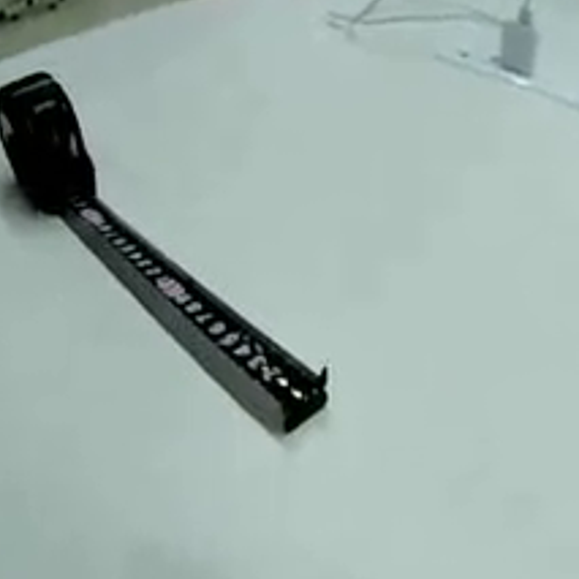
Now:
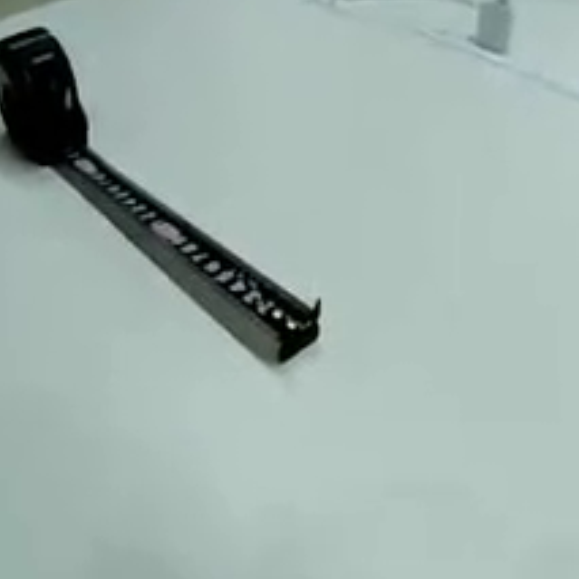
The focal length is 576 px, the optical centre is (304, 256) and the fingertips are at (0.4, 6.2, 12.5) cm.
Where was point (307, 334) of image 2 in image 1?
[313, 402]
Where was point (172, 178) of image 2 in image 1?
[179, 227]
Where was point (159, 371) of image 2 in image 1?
[161, 440]
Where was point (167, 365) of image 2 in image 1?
[170, 434]
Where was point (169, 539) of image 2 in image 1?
out of view
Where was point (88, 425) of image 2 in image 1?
[90, 496]
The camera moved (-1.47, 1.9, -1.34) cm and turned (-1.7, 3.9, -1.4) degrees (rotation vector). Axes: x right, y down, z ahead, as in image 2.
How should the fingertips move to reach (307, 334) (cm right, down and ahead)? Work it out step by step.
Same point in image 1: (313, 402)
Lens distortion: small
With the camera's turn undone = (313, 402) rotated by (1.7, -3.9, 1.4) degrees = (270, 384)
Parallax in y = 384 - 334 = 50 px
Pixels from centre = 384 - 256 = 128 px
Depth = (focal length × move down - pixels from centre × move ahead) / parallax = (576 × 1.9 - 128 × (-1.34)) / 50 = (1094.4 - (-171.52)) / 50 = 1265.92 / 50 = 25.3 cm
Right of the camera = (x - centre x) × depth / focal length = (307 - 304) × 25.3 / 576 = 0.1 cm
Down from the camera = (y - centre y) × depth / focal length = (334 - 256) × 25.3 / 576 = 3.4 cm
From the fingertips = (right, down, depth) - fingertips = (0.1, 3.4, 25.3) - (0.4, 6.2, 12.5) = (-0.3, -2.8, 12.8) cm
Between the fingers? no
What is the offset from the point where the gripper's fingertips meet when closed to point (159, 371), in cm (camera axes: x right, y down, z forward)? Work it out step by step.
Same point in image 1: (161, 440)
Lens distortion: too large to triangulate
Depth ≈ 23.7 cm
Right of the camera ≈ -6.2 cm
Down from the camera ≈ 4.9 cm
From the fingertips = (right, down, depth) - fingertips = (-6.2, 4.9, 23.7) - (0.4, 6.2, 12.5) = (-6.6, -1.3, 11.2) cm
Between the fingers? no
